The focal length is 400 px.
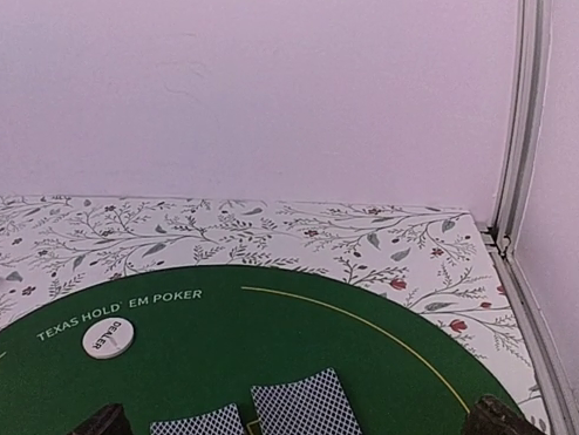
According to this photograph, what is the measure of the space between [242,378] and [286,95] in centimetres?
32.4

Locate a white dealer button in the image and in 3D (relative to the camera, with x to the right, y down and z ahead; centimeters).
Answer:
[107,337], at (-15.5, 10.1, 30.5)

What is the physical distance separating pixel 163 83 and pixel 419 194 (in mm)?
356

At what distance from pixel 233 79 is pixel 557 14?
37.9 cm

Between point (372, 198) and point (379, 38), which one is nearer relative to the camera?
point (379, 38)

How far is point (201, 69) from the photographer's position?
46.4 cm

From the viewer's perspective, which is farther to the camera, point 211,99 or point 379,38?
point 211,99

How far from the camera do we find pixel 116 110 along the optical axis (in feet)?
1.669

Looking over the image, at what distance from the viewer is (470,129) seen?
0.438 metres

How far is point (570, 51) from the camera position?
0.981 feet

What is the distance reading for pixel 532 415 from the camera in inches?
8.54

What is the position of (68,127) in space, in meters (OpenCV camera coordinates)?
(-0.335, -0.137, 0.533)

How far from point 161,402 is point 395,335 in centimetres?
18.5

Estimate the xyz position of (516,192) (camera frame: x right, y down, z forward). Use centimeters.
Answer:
(27.7, -3.1, 43.6)

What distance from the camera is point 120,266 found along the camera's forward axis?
409 millimetres

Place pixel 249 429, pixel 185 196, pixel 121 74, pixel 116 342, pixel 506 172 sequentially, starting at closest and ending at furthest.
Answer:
pixel 249 429 < pixel 116 342 < pixel 506 172 < pixel 121 74 < pixel 185 196

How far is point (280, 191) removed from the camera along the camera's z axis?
0.523m

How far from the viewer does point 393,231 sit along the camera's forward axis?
1.460 ft
